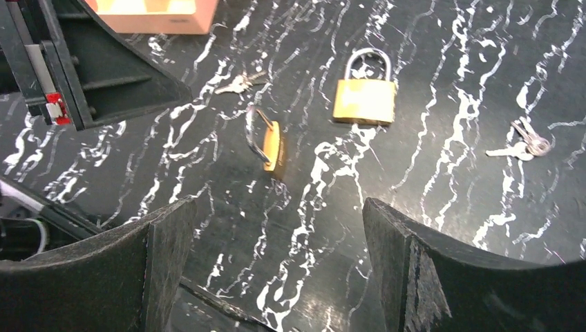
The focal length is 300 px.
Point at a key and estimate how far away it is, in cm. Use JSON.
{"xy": [515, 151], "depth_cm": 31.4}
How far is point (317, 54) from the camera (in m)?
0.40
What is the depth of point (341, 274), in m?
0.32
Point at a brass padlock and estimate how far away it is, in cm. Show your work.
Pixel: (365, 96)
Opposite edges: (338, 83), (395, 87)
Apparent span = √((395 − 338)² + (87 − 83)²) = 57 px
Real span ≈ 6.7 cm
Distance from the camera = focal length × real span ÷ apparent span = 300 × 6.7 ÷ 57 = 35.3 cm
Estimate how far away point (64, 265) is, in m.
0.07
